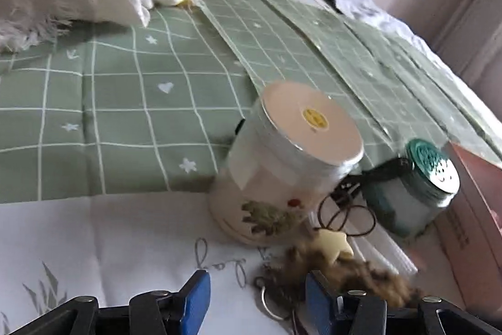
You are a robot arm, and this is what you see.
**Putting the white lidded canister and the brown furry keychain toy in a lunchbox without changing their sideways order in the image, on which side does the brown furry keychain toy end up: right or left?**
right

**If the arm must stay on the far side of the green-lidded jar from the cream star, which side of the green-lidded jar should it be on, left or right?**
right

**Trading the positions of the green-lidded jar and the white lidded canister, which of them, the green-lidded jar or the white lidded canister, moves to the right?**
the white lidded canister

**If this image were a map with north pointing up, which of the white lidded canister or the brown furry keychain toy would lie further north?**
the white lidded canister

